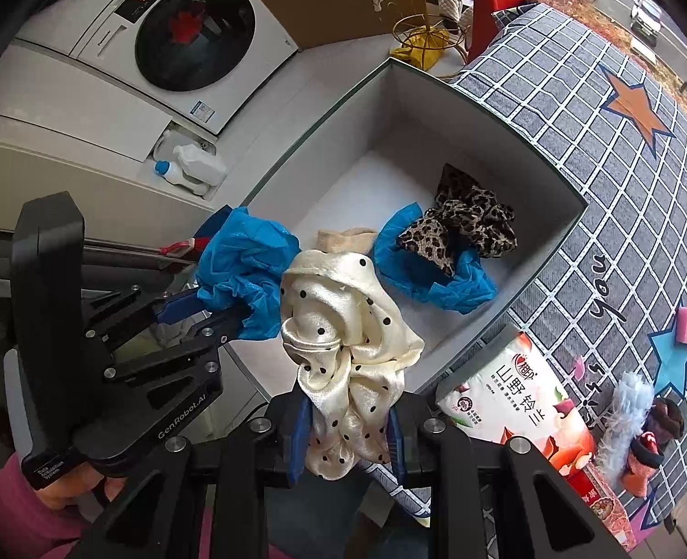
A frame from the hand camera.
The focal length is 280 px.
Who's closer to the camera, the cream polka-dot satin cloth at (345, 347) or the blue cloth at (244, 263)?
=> The cream polka-dot satin cloth is in front.
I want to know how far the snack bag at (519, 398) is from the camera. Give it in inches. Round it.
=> The camera is 7 inches from the snack bag at (519, 398).
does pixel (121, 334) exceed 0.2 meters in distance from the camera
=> no
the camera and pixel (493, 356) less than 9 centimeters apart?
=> no
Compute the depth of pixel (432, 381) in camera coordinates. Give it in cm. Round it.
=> It's about 17 centimeters away.
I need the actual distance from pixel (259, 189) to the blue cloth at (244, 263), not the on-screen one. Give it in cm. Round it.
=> It's about 10 centimeters.
